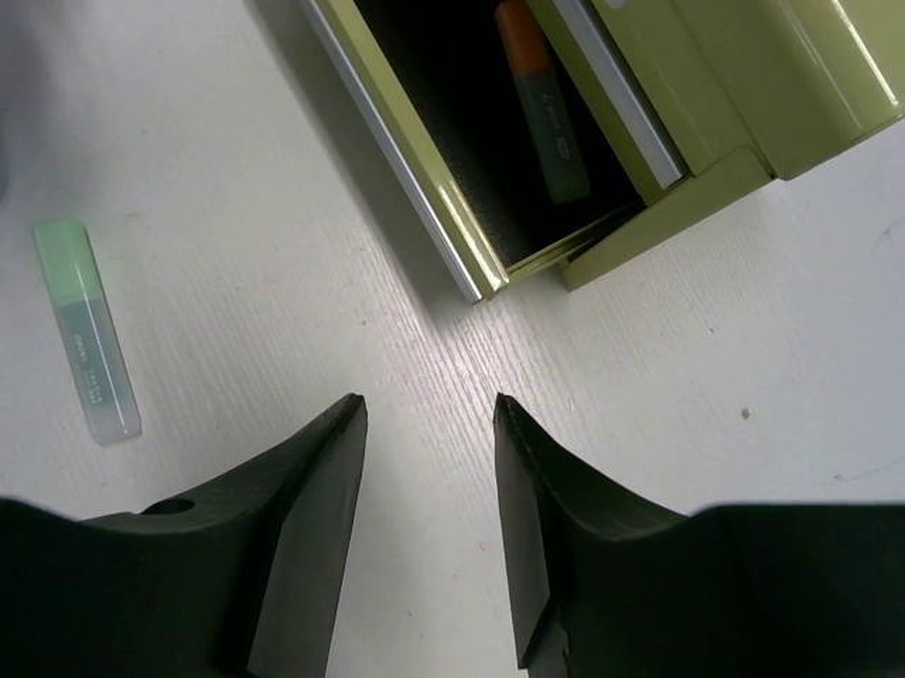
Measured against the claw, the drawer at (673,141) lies right.
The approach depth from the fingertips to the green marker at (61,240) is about 13.6 cm.
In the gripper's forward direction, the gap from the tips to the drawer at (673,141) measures 9.6 cm.
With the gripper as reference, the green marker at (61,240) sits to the left.
